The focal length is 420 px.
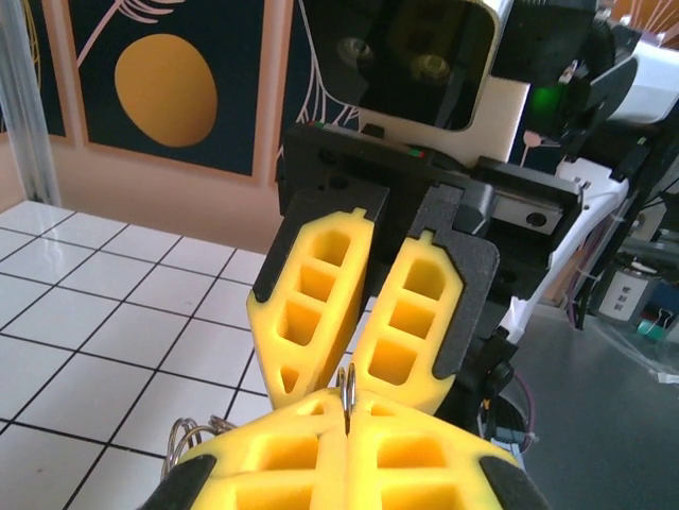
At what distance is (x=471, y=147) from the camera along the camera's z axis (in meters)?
0.14

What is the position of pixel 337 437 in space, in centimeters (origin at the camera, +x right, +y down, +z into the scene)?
(0.0, 3.0, 7.0)

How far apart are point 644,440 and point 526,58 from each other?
2.079 ft

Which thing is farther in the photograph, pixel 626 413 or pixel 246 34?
pixel 246 34

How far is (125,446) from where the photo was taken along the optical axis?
0.42 metres

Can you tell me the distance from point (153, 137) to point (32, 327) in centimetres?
37.9

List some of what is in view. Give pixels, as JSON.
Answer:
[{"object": "keyring", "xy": [347, 385]}]

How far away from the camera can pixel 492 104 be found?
11.8 cm

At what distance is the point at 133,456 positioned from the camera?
0.41 meters

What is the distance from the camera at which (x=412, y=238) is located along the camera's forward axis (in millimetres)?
118

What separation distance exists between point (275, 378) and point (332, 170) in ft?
0.23

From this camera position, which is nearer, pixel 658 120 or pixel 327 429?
pixel 327 429

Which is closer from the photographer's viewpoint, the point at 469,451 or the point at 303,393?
the point at 469,451

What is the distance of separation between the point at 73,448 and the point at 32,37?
66.1 centimetres

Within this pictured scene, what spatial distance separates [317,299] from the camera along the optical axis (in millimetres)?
122

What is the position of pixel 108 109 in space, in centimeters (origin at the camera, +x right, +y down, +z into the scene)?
(-40.1, -25.8, 72.8)

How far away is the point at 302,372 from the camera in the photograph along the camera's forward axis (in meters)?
0.11

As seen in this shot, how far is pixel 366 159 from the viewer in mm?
132
